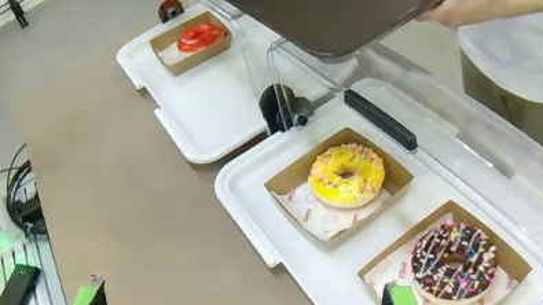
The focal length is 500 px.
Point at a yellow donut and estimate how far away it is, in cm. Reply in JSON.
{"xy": [347, 177], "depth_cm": 60.2}
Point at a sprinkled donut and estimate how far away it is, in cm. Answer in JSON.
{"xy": [454, 257], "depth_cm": 47.2}
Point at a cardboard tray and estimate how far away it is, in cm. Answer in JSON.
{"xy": [292, 177], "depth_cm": 64.5}
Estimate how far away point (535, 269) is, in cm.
44.0
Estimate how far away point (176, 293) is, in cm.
61.1
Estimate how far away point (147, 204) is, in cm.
73.1
